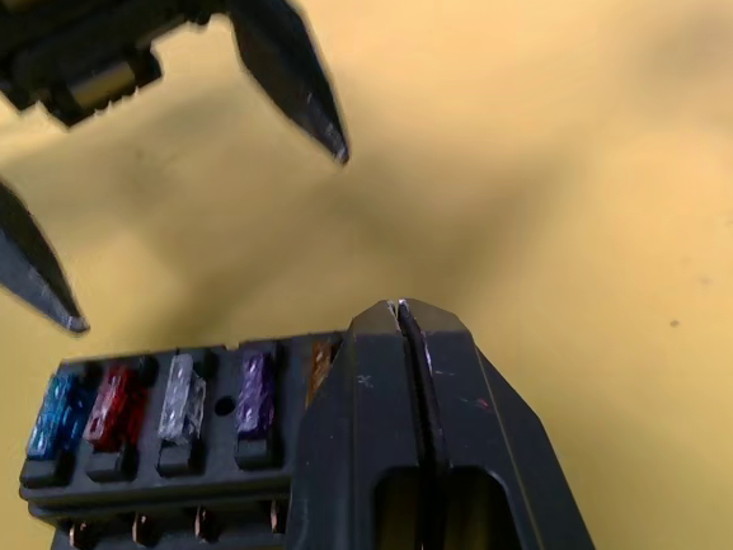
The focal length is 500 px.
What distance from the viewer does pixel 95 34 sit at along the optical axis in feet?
0.42

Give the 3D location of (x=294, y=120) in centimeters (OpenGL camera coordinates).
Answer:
(-2.1, 4.5, -14.6)

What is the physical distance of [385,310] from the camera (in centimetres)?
9.0

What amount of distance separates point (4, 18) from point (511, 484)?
0.14 metres

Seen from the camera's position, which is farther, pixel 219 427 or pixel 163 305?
pixel 163 305

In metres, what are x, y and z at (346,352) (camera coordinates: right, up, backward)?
(-0.003, -0.011, -0.073)

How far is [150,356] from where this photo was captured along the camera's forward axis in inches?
4.93

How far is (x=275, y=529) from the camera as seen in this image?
0.374 ft

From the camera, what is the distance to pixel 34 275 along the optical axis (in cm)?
10.3

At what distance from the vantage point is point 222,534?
0.379 feet

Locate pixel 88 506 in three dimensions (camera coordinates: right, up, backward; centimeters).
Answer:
(-6.3, -5.3, -11.1)

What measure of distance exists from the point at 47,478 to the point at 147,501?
0.02m

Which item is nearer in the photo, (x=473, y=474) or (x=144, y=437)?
(x=473, y=474)

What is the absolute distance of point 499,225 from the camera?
166 mm

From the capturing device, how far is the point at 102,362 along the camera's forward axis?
0.12 m

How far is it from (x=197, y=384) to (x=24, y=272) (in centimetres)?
4.4

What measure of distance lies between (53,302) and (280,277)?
0.07m

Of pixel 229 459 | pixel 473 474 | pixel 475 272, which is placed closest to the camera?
pixel 473 474

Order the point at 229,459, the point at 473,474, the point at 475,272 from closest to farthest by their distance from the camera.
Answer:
the point at 473,474 < the point at 229,459 < the point at 475,272

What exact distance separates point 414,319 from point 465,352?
0.01m

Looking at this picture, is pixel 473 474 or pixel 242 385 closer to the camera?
pixel 473 474

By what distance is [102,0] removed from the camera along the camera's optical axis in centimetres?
12.5

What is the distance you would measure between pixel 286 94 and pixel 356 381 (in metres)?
0.10
